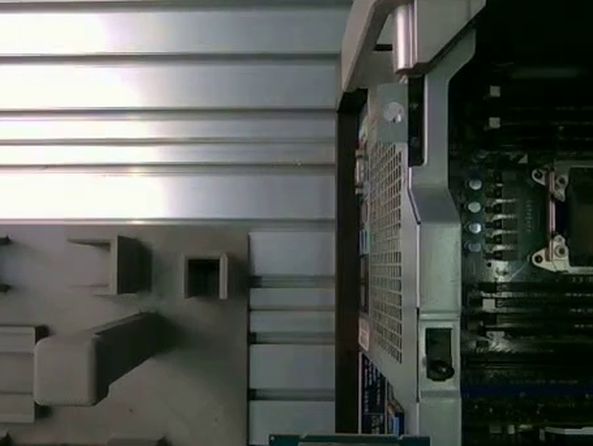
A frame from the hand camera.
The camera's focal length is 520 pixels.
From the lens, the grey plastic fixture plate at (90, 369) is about 21 cm away.
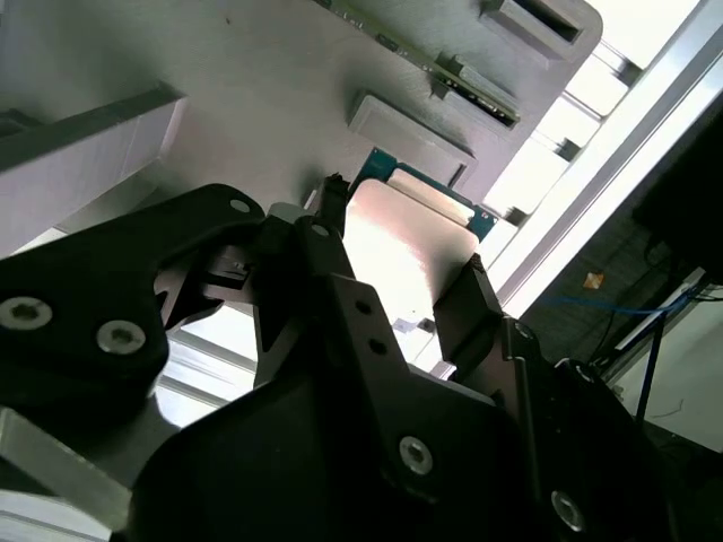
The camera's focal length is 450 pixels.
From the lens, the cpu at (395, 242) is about 14 cm away.
